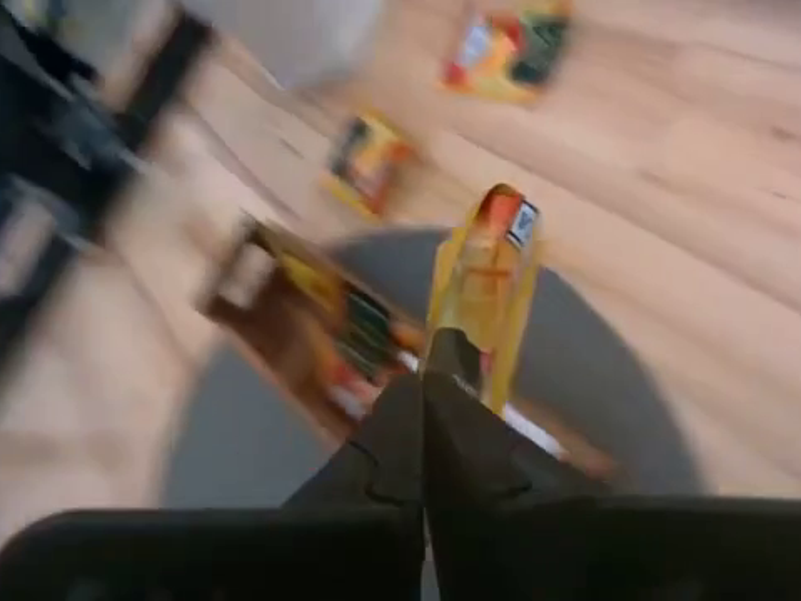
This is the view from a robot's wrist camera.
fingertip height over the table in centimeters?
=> 18.2
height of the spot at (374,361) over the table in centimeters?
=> 6.1
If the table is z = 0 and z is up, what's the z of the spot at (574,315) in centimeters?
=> 0.0
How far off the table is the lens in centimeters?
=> 27.8
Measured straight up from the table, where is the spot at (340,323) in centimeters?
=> 6.2
